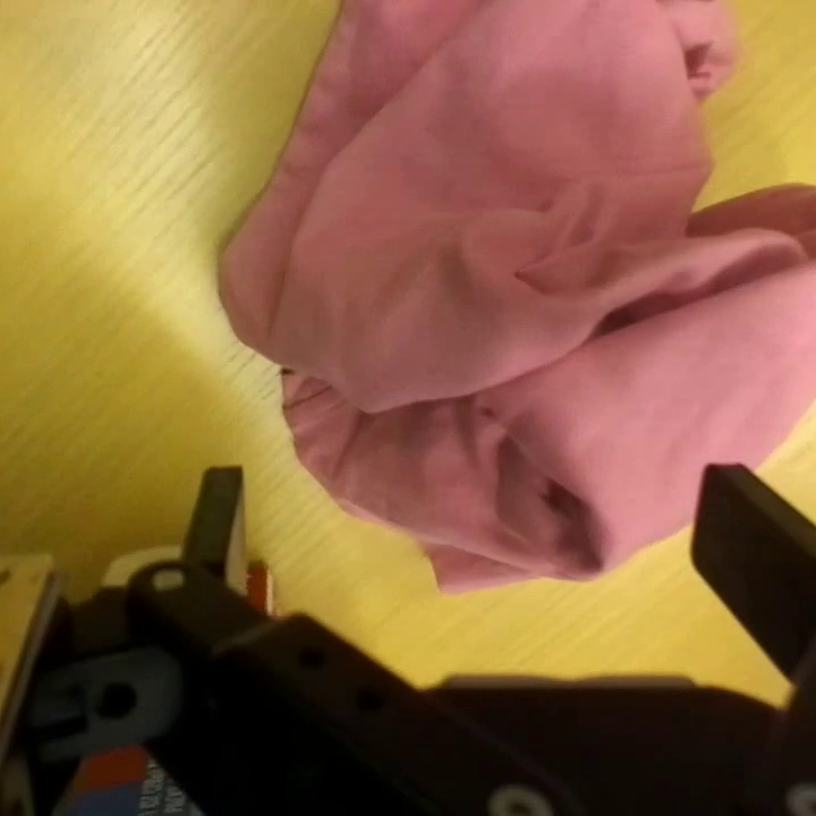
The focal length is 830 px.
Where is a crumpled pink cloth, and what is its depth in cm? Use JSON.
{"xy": [508, 260], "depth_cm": 21.7}
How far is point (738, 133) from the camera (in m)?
0.299
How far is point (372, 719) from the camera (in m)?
0.081
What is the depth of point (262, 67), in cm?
28.5
